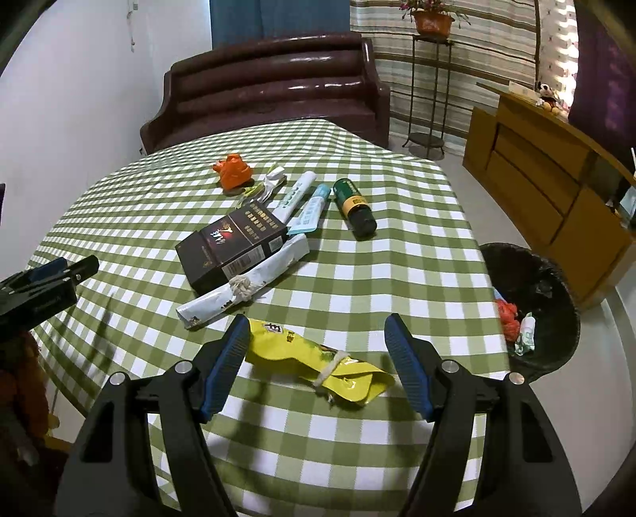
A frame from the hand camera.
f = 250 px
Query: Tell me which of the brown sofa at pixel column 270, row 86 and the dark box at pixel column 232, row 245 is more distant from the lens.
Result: The more distant is the brown sofa.
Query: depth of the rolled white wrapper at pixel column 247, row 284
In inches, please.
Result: Around 6.7 inches.
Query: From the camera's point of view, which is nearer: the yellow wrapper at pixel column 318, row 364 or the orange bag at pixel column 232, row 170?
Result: Closer: the yellow wrapper
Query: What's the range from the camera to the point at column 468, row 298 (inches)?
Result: Estimated at 6.3 inches.
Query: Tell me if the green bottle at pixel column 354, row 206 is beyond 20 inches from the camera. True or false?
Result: false
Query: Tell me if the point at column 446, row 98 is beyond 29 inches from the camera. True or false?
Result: true
